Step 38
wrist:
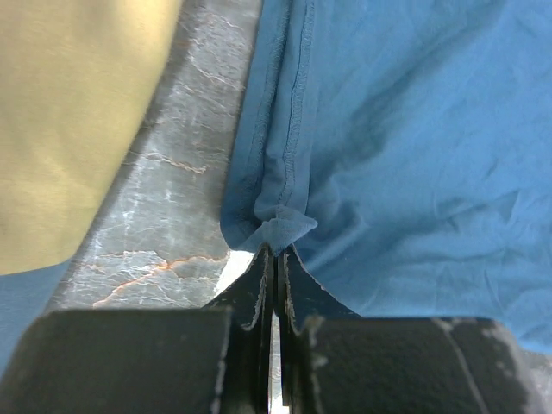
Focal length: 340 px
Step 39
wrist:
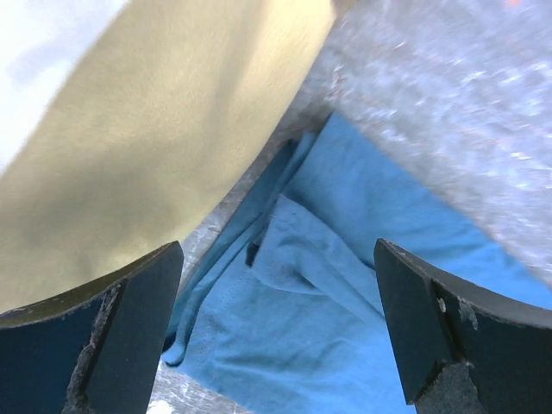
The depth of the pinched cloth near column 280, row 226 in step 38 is 0.146 meters.
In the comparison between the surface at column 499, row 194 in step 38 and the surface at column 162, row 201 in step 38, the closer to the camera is the surface at column 162, row 201 in step 38.
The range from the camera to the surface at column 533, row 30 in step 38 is 0.256 meters.
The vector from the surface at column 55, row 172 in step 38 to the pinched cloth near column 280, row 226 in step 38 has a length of 0.088 meters.
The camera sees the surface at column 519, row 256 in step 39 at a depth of 0.272 meters.
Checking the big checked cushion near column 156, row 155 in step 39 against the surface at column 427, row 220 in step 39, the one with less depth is the big checked cushion near column 156, row 155 in step 39.
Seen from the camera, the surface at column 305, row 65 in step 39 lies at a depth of 0.157 meters.
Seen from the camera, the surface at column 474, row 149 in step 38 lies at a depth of 0.269 meters.
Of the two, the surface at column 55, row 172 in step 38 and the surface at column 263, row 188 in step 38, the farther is the surface at column 263, row 188 in step 38.
